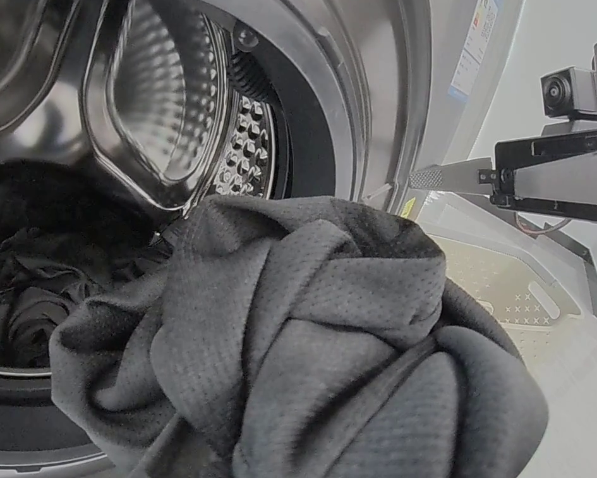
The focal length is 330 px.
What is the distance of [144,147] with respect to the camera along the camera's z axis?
391 millimetres

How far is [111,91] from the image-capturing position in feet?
1.02

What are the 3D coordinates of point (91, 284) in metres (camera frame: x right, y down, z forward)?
(-0.218, 0.055, 0.308)

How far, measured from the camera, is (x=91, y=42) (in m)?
0.26

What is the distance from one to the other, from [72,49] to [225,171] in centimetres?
27.6

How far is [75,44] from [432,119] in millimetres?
347

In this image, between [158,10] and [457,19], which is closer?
[457,19]

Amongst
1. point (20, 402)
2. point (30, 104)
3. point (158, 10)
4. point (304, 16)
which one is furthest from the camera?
point (158, 10)

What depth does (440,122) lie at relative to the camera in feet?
0.86

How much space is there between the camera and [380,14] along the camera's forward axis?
0.15 meters

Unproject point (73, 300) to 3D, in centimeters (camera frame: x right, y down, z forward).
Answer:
(-23.2, 7.2, 29.5)

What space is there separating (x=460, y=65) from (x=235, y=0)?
8.59 inches

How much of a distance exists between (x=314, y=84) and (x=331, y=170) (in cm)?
6.3

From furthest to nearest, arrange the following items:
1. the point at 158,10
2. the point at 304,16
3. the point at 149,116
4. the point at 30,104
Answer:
the point at 149,116, the point at 158,10, the point at 30,104, the point at 304,16

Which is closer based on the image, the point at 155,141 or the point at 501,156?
the point at 501,156

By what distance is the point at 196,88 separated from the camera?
415 millimetres

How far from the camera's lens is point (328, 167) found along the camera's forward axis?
0.20m

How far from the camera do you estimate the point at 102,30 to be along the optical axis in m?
0.26

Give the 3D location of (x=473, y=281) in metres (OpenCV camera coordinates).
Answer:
(0.443, 0.113, 0.801)

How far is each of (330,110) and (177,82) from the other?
326mm

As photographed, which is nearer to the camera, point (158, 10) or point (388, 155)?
point (388, 155)

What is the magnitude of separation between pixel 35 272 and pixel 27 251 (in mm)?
31

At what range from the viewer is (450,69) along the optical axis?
0.742 ft
